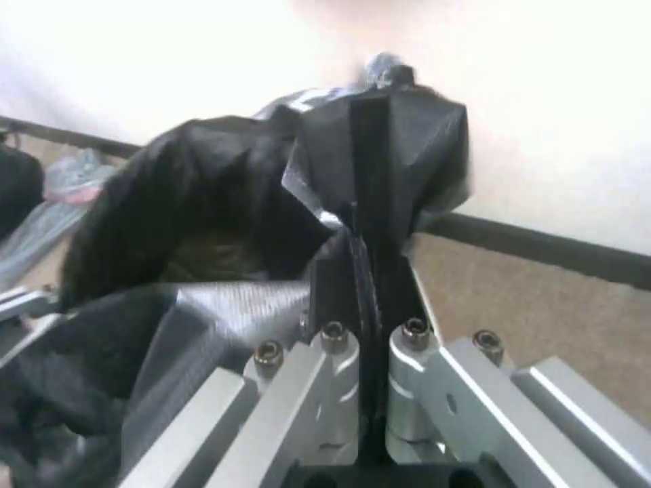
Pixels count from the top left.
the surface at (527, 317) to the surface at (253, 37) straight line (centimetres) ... 57
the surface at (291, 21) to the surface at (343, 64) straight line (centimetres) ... 9
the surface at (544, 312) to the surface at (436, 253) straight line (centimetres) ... 19
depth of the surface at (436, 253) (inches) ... 25
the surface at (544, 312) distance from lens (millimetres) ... 560
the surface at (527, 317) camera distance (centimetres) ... 56
